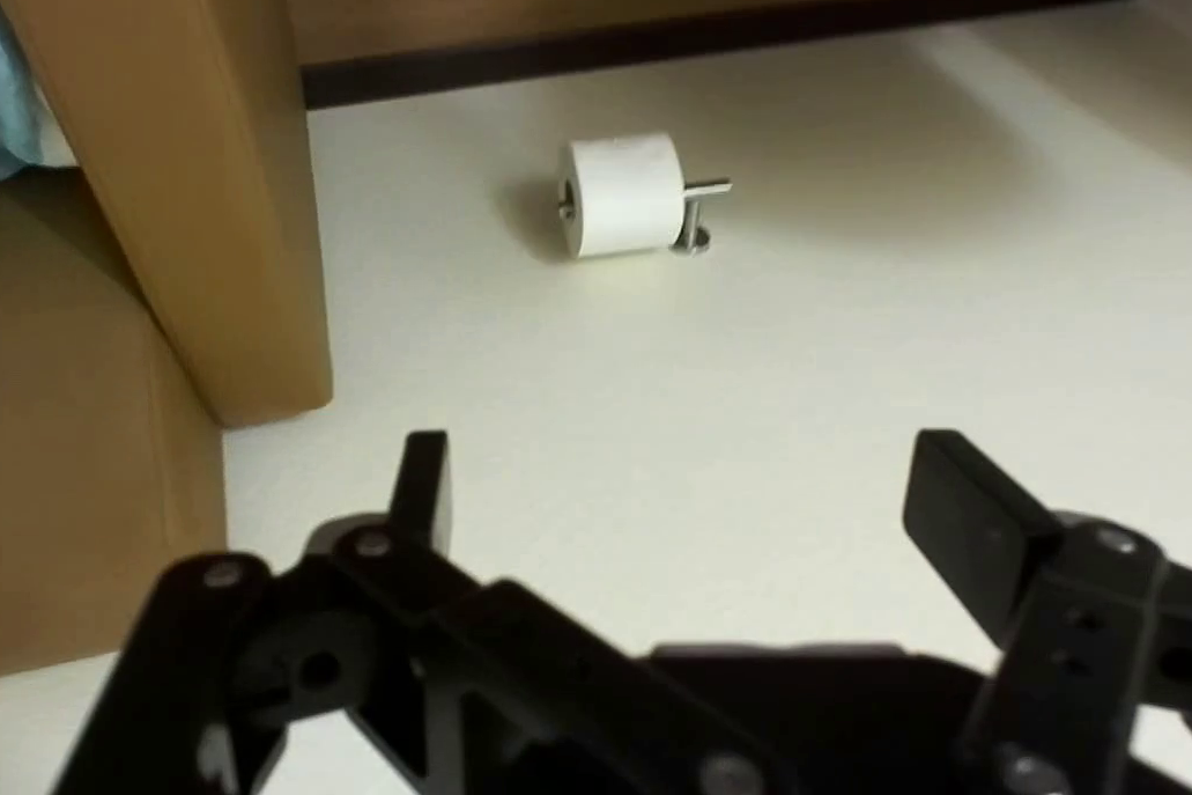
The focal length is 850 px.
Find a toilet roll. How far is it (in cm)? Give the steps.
Position in the image: (628, 197)
Edges: (616, 138), (627, 251)
Size in the image = sqrt((627 - 616)^2 + (251 - 138)^2) = 114 px
Actual size ≈ 11.1 cm
Distance from the camera = focal length * actual size / size in the image = 850 * 11.1 / 114 = 82.8 cm
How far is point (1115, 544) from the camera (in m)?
0.11
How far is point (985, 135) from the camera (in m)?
1.00
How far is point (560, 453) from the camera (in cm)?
73.0
